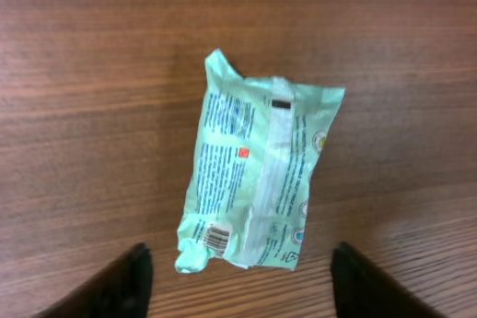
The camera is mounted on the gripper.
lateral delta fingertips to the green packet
Relative to the jaws, the side-to-side position of the green packet is 0.4 cm right.
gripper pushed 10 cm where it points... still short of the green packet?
No
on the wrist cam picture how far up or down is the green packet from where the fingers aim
The up/down offset of the green packet from the tool axis, in the end effector's frame, is 2.4 cm up.
